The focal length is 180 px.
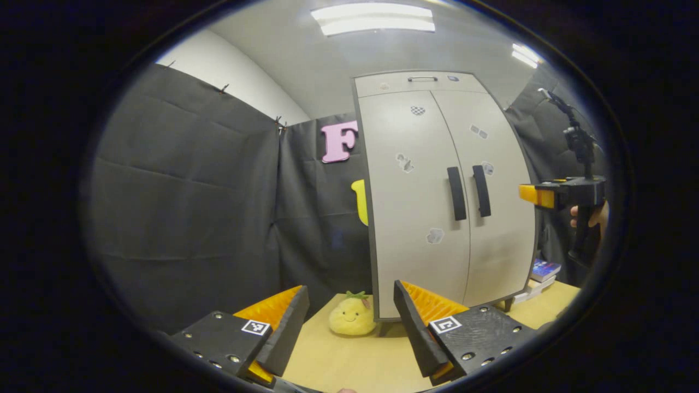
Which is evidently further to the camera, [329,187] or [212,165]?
[329,187]

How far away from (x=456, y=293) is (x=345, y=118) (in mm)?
1400

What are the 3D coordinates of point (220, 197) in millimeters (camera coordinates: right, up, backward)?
(-669, 16, -736)

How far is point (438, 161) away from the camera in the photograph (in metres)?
0.42

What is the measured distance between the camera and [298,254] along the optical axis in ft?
3.63

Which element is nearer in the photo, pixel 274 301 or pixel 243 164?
pixel 274 301

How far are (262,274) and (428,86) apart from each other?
1357 mm

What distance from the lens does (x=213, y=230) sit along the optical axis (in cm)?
66.1

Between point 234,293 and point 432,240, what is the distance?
0.97 metres

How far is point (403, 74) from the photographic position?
0.49 meters

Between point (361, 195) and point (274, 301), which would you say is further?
point (361, 195)

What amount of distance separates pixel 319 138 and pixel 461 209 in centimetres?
112.9

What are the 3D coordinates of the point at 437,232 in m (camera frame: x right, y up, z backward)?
(0.229, -0.096, -0.404)

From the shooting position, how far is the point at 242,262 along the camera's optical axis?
0.79 m

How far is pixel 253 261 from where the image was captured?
0.86 metres

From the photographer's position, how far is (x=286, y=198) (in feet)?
3.81

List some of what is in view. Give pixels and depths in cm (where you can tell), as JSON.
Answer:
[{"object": "wooden table", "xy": [349, 360]}, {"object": "yellow plush fruit toy", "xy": [352, 316], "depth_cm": 51.7}, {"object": "pale grey double-door shoe cabinet", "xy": [437, 218], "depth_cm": 40.9}]

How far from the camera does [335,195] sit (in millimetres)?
1118
